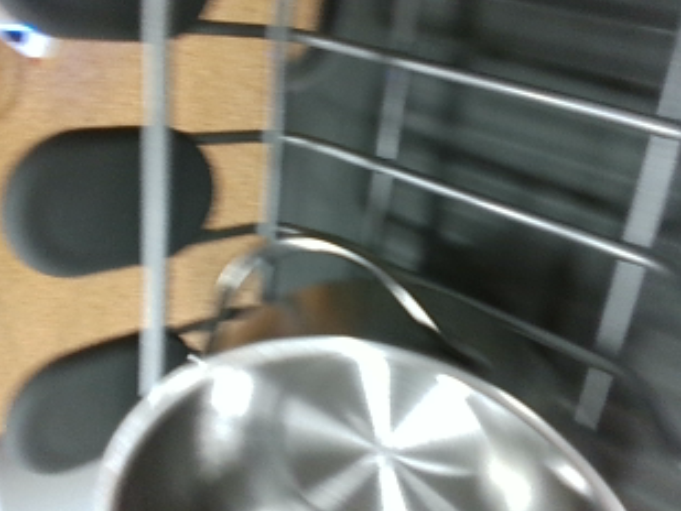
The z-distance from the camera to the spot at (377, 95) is 226 mm.
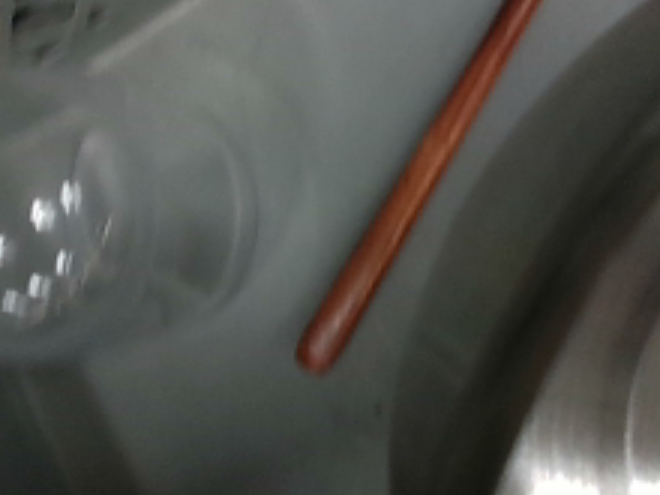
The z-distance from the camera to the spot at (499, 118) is 270 mm.
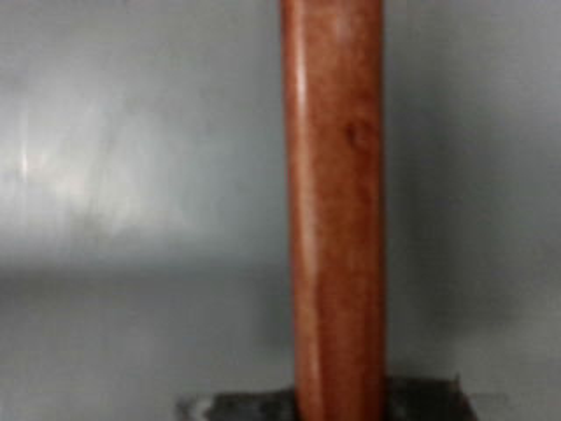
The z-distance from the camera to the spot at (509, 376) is 92 mm.
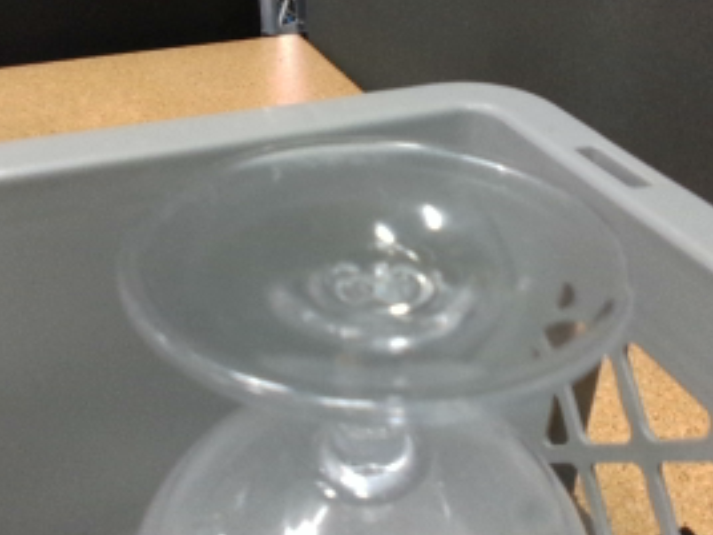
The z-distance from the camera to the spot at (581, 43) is 392 mm.
